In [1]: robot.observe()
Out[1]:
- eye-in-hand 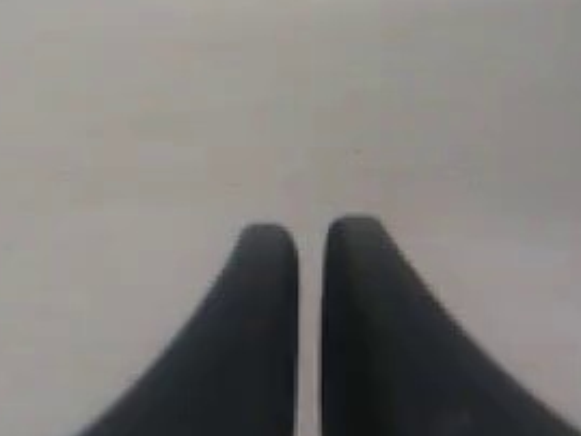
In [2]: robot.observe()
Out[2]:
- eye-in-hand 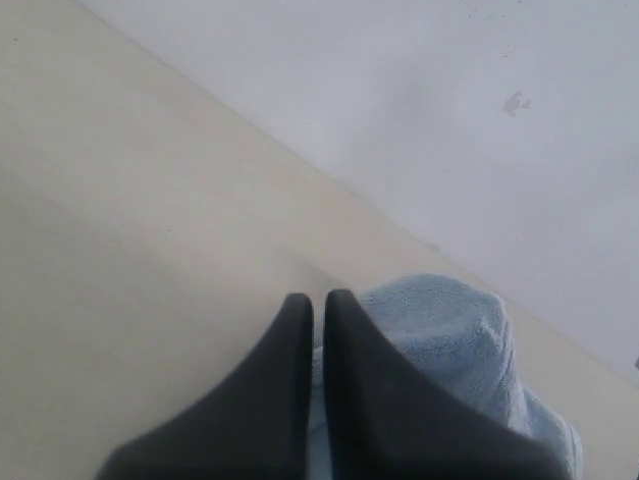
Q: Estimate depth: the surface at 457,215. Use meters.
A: 0.744
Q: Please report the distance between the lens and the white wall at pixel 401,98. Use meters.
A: 0.646
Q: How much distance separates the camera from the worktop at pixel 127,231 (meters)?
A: 0.387
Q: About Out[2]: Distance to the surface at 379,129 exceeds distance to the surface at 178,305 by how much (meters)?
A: 0.306
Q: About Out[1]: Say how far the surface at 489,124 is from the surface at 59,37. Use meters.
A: 0.231
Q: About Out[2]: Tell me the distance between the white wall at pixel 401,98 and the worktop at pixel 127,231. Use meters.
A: 0.404
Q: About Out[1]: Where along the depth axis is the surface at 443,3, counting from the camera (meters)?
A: 0.518
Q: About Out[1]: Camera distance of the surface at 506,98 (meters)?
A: 0.451
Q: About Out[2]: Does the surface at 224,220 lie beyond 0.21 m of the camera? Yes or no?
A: yes
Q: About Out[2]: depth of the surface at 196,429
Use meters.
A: 0.062
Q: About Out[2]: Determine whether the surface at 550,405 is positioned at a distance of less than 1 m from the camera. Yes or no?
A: yes
